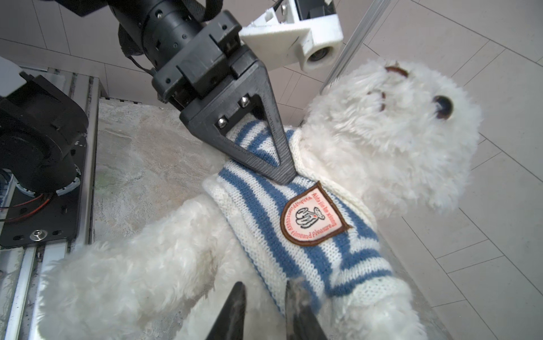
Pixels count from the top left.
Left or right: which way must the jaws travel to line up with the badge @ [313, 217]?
Right
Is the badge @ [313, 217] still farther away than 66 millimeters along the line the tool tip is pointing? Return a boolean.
False
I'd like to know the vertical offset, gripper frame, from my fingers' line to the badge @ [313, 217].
Up by 15 millimeters
